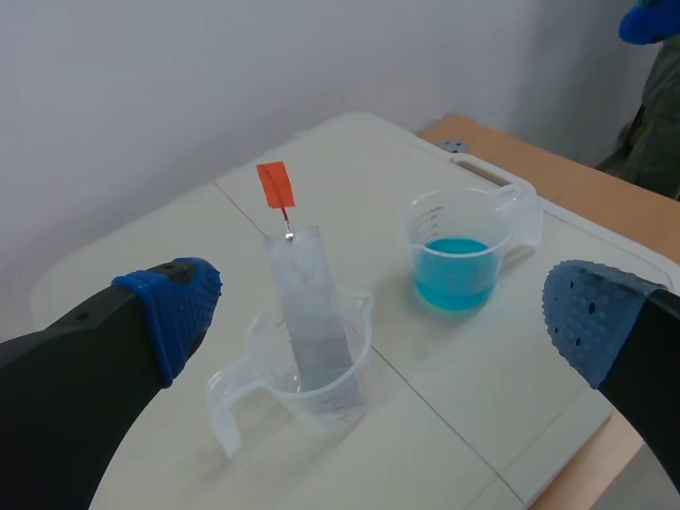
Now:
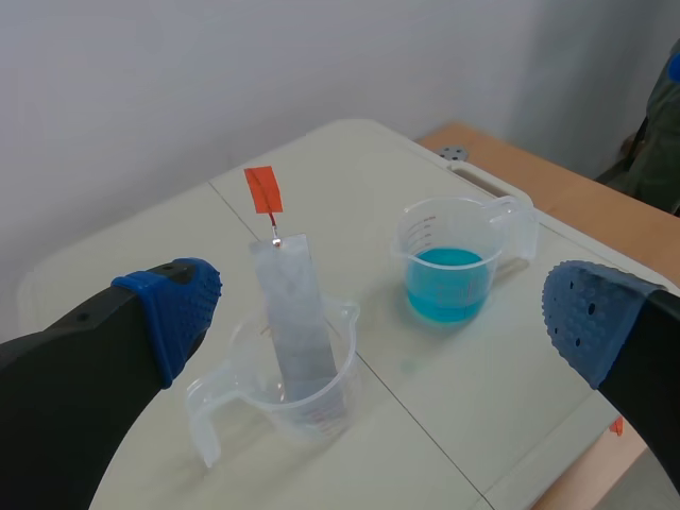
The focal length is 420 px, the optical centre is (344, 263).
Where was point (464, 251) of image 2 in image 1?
[471, 240]
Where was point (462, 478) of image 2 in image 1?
[478, 459]
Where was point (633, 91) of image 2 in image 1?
[630, 79]
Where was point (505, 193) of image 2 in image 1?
[508, 183]
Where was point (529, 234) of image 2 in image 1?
[534, 221]
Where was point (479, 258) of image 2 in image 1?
[486, 246]
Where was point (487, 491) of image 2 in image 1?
[503, 471]
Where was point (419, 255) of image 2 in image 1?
[427, 245]
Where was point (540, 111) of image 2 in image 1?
[538, 101]
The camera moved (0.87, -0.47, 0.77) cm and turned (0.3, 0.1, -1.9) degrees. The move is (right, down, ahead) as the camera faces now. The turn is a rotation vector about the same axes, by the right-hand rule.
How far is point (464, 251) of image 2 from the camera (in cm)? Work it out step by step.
Same point in image 1: (471, 240)
Lens distortion: small
Without the rotation = (471, 240) rotated by (-0.3, -0.1, 1.9) degrees = (471, 246)
Shift in x = 471 − 464 = 7 px, too small to triangulate
Depth by eye ≈ 40.7 cm
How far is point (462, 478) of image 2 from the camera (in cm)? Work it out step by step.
Same point in image 1: (478, 459)
Lens distortion: small
Without the rotation = (478, 459) rotated by (-0.3, -0.1, 1.9) degrees = (471, 466)
Shift in y = 466 − 478 = -12 px
Pixels from centre = 466 − 263 = 203 px
Depth = (focal length × move down − pixels from centre × move ahead) ÷ shift = (420 × (-0.47) − 203 × 0.77) ÷ (-12) = (-197.4 − 156.31) ÷ (-12) = -353.71 ÷ (-12) = 29.5 cm
